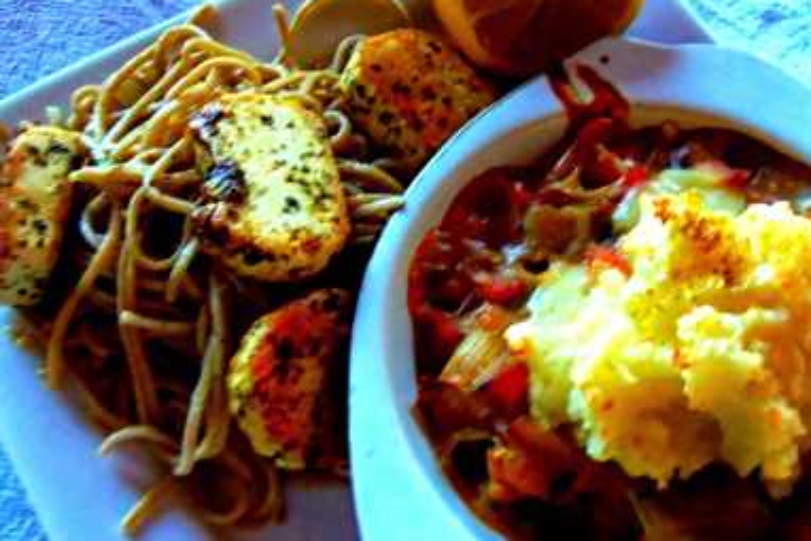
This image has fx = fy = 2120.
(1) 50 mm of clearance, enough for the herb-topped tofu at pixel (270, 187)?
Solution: yep
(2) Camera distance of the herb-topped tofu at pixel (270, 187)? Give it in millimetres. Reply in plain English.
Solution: Roughly 535 mm from the viewpoint.
